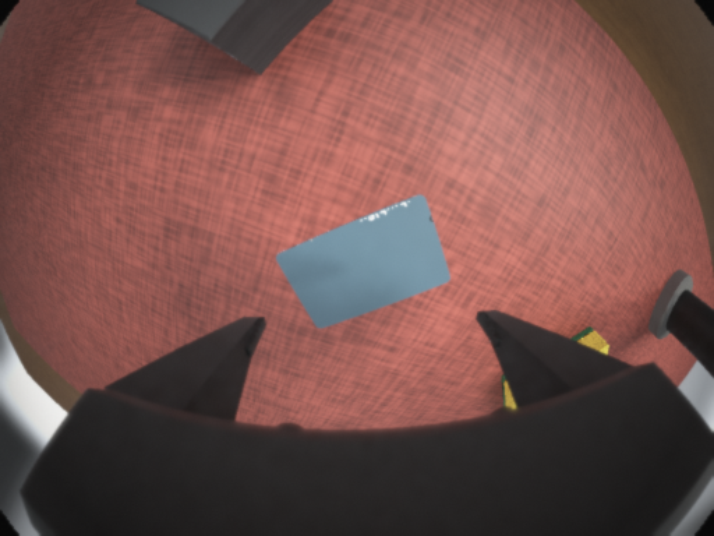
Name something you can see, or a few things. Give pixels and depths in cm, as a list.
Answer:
- card (367, 263): 14.4 cm

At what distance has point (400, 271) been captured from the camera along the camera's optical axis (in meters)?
0.146

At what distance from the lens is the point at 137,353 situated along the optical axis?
0.182 meters

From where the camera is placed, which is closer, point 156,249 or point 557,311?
point 156,249

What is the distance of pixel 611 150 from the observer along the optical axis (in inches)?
4.32

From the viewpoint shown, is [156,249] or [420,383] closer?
[156,249]

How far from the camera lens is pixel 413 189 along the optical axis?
128 millimetres

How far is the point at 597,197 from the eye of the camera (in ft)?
0.409

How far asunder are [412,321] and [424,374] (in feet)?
0.171

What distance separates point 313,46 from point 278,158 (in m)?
0.060

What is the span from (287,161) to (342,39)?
0.223 ft

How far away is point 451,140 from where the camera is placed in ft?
0.384

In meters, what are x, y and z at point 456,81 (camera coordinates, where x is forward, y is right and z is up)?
(0.104, 0.049, 0.092)

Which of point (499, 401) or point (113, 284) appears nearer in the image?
point (113, 284)

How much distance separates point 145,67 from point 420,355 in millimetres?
259

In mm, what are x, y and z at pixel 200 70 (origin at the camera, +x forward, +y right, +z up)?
(97, -83, 105)

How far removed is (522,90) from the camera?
102 millimetres

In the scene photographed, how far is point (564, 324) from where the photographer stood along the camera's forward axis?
167 mm
